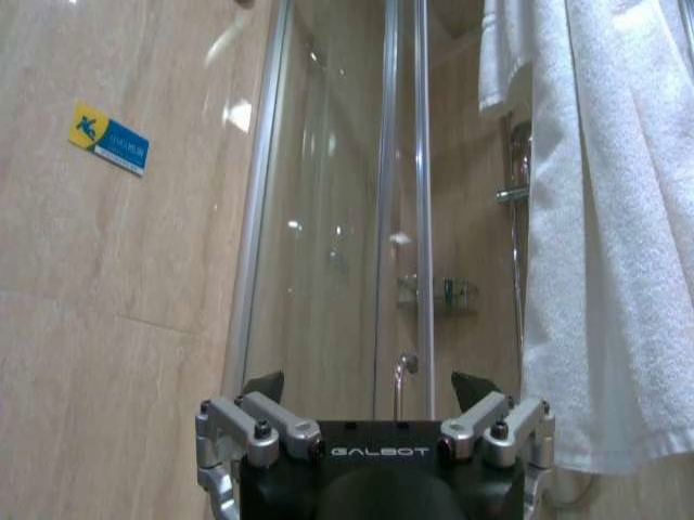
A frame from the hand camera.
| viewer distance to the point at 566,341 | 0.41 m |
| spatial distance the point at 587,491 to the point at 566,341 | 0.84 m |
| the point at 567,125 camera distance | 0.43 m |
